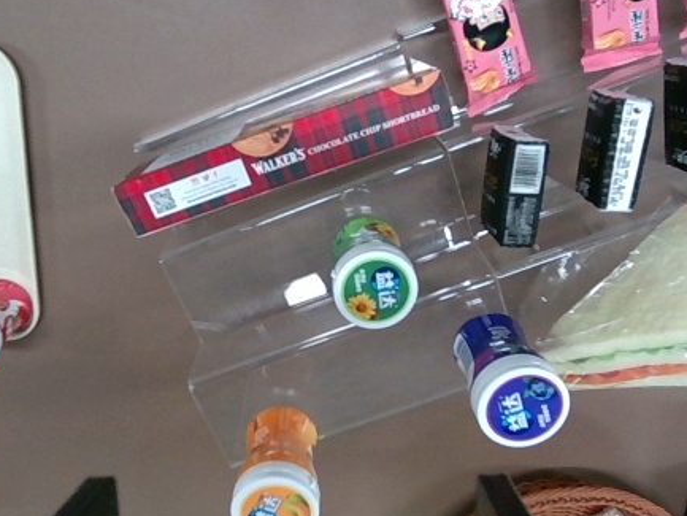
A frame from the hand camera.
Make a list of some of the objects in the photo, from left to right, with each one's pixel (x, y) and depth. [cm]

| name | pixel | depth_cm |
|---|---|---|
| red plaid cookie box | [175, 188] | 42.4 |
| black small box | [514, 175] | 39.8 |
| black small box | [616, 137] | 39.2 |

